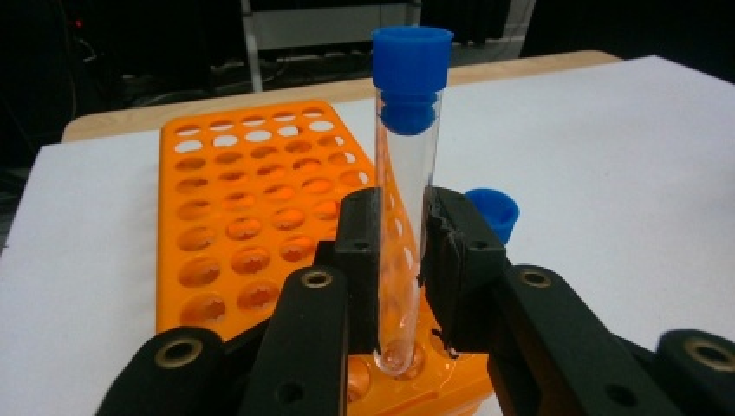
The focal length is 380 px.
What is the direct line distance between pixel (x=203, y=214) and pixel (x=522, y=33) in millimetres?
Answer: ~2903 millimetres.
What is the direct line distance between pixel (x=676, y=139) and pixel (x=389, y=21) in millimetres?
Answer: ~1626 millimetres.
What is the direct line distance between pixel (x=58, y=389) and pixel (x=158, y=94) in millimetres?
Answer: ~1895 millimetres.
